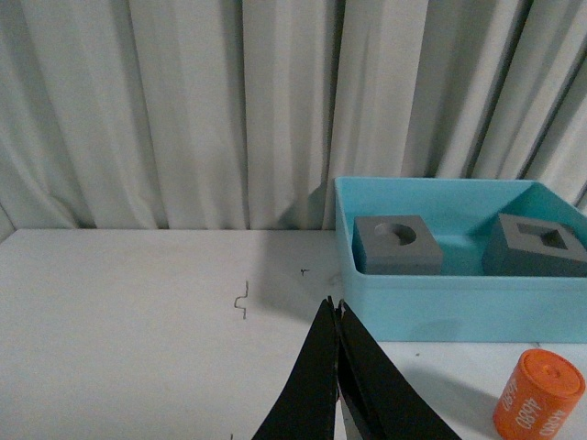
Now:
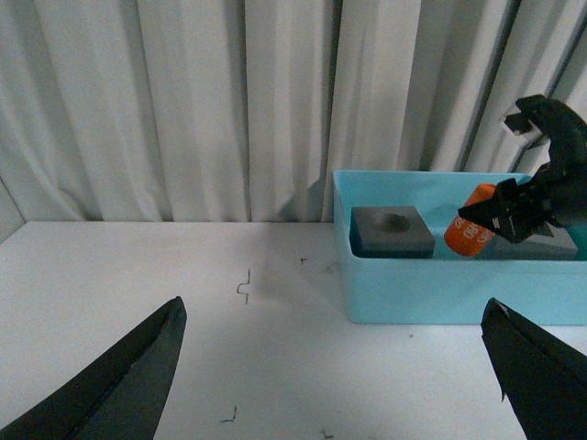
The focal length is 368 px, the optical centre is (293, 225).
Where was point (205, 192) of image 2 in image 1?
[202, 199]
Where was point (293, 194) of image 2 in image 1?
[293, 201]
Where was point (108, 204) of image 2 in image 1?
[101, 211]
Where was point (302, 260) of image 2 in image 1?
[302, 271]
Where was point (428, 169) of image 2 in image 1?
[434, 175]
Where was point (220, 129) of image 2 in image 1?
[217, 134]
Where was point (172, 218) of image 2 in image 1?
[168, 225]
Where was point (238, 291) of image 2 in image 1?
[236, 306]
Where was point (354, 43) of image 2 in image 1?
[357, 44]
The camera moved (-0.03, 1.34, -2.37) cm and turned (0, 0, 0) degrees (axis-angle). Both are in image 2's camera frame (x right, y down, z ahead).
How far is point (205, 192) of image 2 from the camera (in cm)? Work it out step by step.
In image 1: (202, 199)
Lens distortion: small
Without the rotation = (202, 199) rotated by (0, 0, 0) degrees = (202, 199)
Disparity in y = 199 - 192 = 7 px, too small to triangulate
Depth by eye ~ 60.3 cm
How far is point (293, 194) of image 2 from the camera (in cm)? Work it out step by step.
In image 1: (293, 201)
Lens distortion: small
Without the rotation = (293, 201) rotated by (0, 0, 0) degrees = (293, 201)
Disparity in y = 201 - 194 = 7 px, too small to triangulate
Depth by eye ~ 61.1 cm
